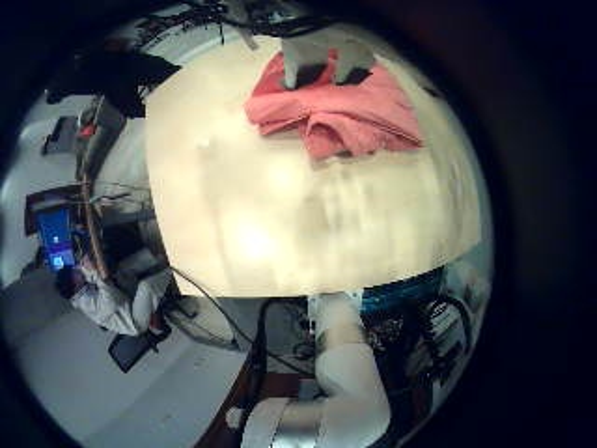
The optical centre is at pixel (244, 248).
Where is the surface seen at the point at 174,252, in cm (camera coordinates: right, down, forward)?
(-20.0, 1.3, 37.7)

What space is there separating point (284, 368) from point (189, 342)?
145.6cm

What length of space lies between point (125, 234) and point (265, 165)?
6.150 feet

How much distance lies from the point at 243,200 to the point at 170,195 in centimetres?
20.9

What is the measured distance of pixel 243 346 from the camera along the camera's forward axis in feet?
2.050

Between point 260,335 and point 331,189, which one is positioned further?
point 260,335

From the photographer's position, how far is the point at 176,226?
1.143 ft

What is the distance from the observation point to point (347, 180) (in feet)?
0.618

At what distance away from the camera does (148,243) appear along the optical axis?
1566 millimetres

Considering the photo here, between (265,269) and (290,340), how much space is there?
43.2 cm

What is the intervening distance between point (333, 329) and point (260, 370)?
13.7cm

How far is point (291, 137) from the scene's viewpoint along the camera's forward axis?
0.655ft

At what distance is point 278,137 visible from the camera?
207mm

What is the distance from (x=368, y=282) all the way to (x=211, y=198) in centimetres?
37.1

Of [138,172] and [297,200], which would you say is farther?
[138,172]

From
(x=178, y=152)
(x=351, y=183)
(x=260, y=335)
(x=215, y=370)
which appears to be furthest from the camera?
(x=215, y=370)

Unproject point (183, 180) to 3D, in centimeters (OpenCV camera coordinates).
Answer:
(-14.7, -16.7, 30.4)

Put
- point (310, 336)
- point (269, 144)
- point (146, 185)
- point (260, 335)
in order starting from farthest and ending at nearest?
point (146, 185) > point (310, 336) > point (260, 335) > point (269, 144)

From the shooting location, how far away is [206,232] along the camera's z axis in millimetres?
318

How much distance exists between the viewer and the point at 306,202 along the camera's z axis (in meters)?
0.226

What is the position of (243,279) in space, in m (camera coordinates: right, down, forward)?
(-0.001, 0.070, 0.313)

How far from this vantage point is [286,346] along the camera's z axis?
515 millimetres

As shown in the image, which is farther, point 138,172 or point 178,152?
point 138,172
